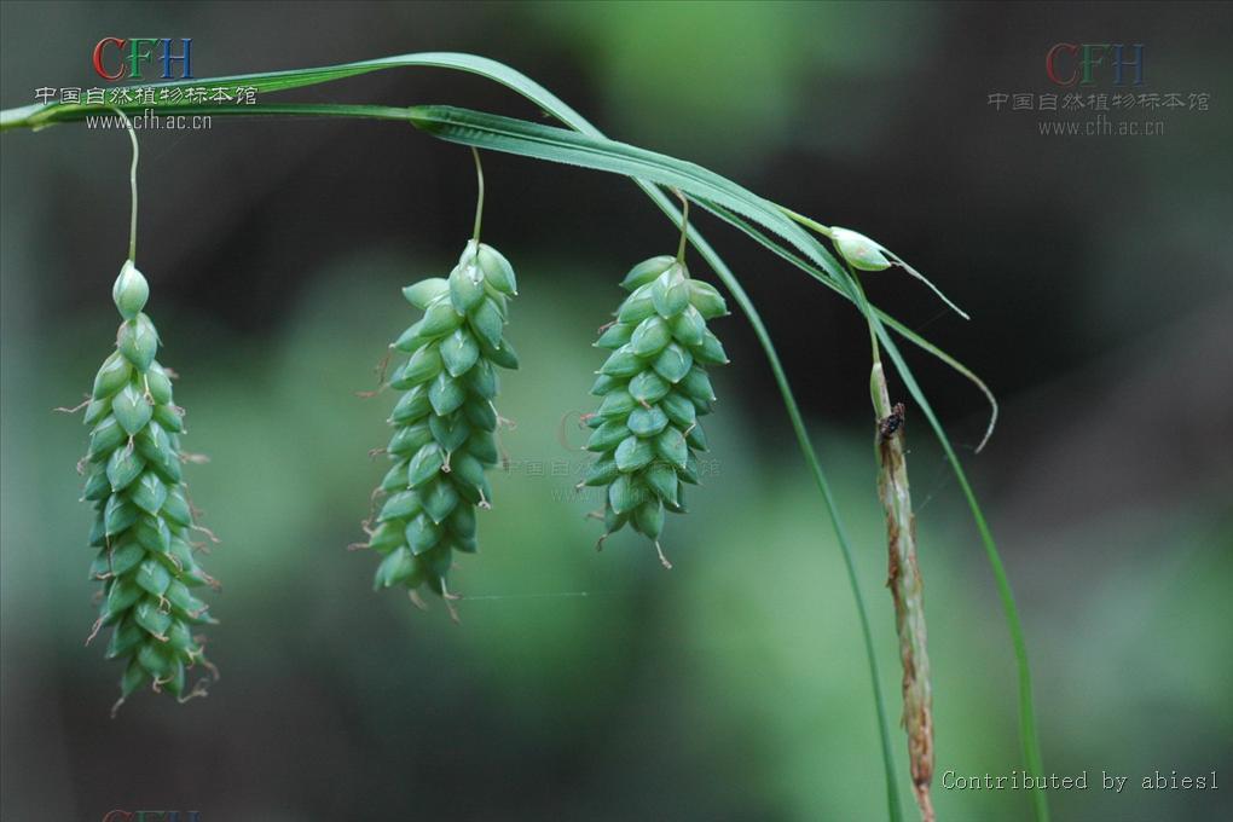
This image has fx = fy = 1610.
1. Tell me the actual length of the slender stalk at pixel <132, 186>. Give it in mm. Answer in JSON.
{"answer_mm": 13}
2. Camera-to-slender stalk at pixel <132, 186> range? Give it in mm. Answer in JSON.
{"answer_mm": 142}
